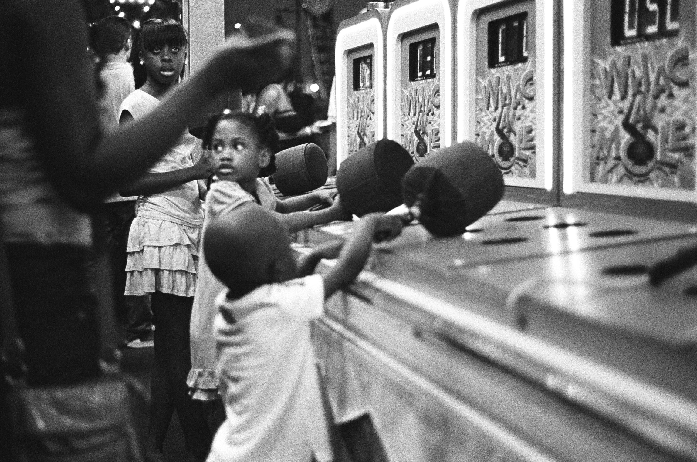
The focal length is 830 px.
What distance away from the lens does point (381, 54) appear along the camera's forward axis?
2.83 metres

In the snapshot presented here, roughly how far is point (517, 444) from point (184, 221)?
1542 millimetres

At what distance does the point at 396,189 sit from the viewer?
6.48 feet

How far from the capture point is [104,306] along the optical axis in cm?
76

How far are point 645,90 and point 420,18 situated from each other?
1.02 metres

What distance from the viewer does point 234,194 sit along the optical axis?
1.81 metres

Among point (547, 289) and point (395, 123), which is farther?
point (395, 123)

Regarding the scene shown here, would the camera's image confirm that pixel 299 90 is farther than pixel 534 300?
Yes

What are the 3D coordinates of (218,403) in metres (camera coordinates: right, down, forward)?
(-0.40, 0.53, 2.56)

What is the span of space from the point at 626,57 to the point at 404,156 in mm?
576

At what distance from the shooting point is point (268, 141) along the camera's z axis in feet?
6.72

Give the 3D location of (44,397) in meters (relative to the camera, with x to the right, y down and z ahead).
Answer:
(-0.27, 0.15, 0.73)

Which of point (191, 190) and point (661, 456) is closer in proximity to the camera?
point (661, 456)

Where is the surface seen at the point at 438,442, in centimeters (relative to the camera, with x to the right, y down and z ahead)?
(14, 34, 132)

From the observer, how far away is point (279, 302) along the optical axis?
5.07ft

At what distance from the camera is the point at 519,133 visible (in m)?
2.05

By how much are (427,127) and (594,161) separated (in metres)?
0.79

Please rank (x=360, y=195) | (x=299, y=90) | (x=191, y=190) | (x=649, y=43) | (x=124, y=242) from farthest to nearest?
(x=299, y=90)
(x=124, y=242)
(x=191, y=190)
(x=360, y=195)
(x=649, y=43)

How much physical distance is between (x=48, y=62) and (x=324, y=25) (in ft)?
17.2

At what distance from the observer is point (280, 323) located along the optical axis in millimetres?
1555

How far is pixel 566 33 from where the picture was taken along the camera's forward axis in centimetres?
184

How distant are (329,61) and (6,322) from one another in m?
5.94

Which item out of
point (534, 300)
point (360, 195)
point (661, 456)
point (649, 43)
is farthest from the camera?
point (360, 195)
